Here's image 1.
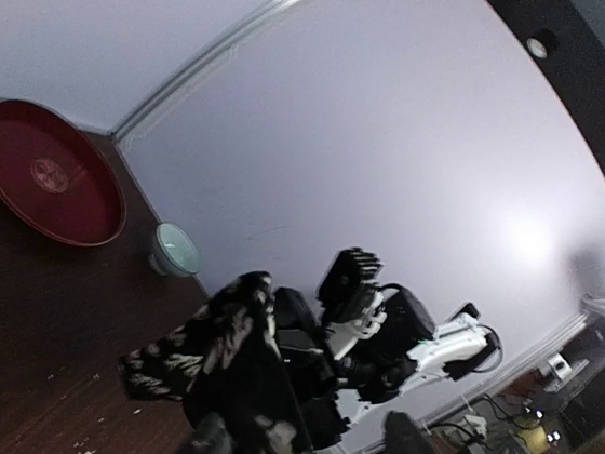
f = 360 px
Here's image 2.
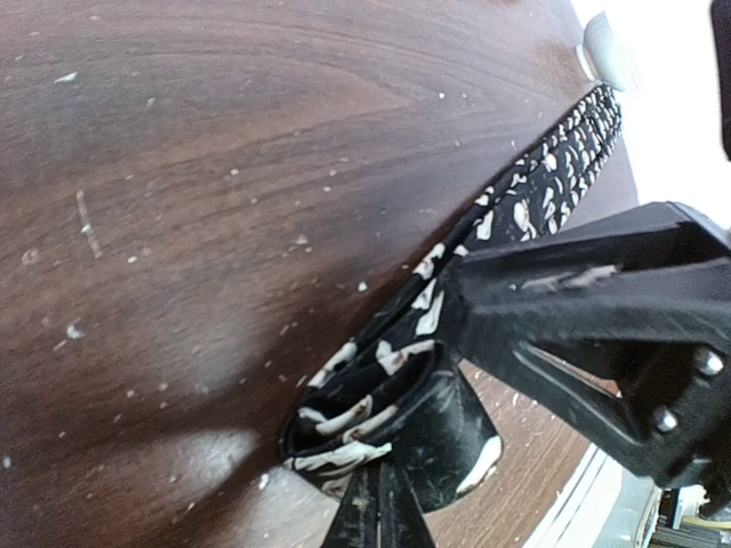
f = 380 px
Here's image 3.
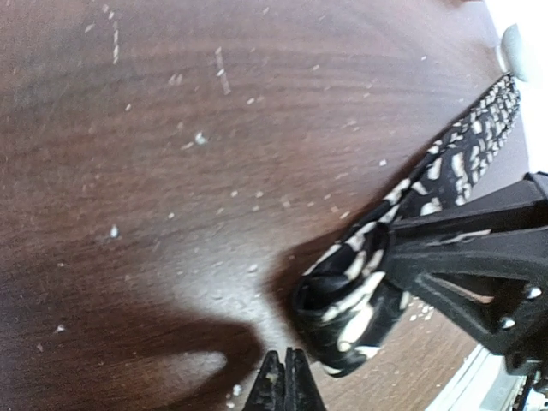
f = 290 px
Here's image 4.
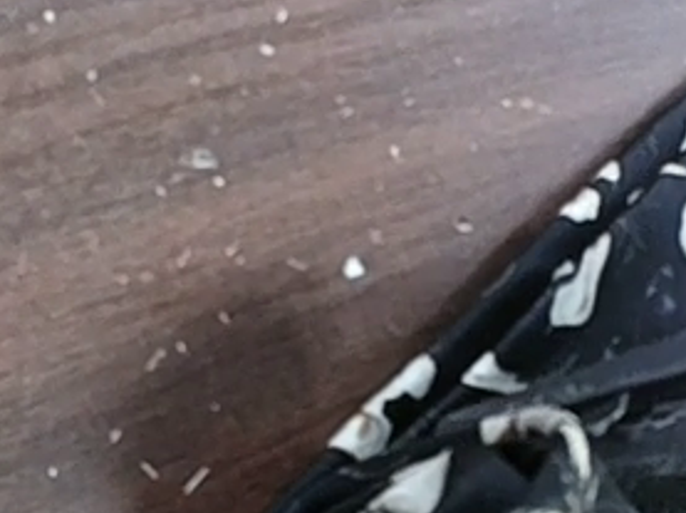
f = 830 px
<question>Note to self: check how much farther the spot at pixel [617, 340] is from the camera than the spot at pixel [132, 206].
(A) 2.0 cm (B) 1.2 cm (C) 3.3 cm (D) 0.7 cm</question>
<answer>(C)</answer>
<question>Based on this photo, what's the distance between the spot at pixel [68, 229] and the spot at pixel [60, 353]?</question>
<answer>1.6 cm</answer>
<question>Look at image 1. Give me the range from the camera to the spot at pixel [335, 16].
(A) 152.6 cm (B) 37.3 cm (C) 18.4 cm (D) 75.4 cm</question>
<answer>(D)</answer>
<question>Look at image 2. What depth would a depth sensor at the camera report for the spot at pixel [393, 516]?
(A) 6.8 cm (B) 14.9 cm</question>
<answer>(A)</answer>
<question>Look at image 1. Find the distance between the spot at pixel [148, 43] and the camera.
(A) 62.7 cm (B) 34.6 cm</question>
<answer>(A)</answer>
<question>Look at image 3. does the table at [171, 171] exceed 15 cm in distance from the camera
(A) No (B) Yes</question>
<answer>(A)</answer>
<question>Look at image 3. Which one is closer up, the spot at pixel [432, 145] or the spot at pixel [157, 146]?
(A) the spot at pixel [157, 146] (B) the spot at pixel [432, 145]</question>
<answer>(A)</answer>
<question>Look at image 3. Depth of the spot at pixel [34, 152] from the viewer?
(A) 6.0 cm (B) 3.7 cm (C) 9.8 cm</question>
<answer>(A)</answer>
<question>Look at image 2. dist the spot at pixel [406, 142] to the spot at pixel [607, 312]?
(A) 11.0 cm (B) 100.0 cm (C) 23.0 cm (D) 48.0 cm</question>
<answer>(A)</answer>
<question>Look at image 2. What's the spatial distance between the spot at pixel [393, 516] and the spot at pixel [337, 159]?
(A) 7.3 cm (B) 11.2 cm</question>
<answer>(B)</answer>
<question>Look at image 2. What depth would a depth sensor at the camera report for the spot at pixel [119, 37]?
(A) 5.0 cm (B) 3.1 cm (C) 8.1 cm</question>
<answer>(C)</answer>
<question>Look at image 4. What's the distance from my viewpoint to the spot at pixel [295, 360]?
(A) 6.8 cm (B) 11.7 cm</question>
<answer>(B)</answer>
